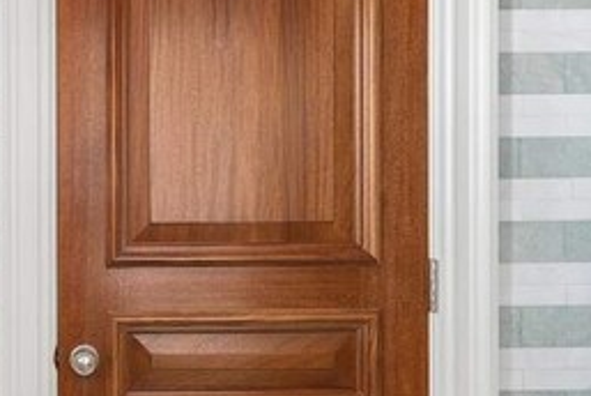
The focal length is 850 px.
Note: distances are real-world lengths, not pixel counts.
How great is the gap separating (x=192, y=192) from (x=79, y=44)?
39cm

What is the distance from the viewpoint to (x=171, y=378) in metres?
1.80

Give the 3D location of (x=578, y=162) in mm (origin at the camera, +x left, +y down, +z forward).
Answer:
(-594, -74, 1964)

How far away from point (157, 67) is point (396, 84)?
0.51 metres

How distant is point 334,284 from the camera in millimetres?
1865

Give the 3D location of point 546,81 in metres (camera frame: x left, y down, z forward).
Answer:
(-0.52, -0.25, 1.96)

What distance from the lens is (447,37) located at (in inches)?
74.9

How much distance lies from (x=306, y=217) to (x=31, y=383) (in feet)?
2.25

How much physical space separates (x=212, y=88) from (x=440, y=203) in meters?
0.55

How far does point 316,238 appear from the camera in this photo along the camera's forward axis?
186 centimetres

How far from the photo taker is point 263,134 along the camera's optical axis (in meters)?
1.84

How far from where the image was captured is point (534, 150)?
6.39 feet

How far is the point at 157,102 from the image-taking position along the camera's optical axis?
1804 millimetres

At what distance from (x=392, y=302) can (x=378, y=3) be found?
2.10 feet

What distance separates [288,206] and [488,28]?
557mm

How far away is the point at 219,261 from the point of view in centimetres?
180

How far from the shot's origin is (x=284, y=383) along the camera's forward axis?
6.06ft

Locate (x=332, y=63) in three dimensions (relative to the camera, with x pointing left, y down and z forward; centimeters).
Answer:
(-7, -29, 188)
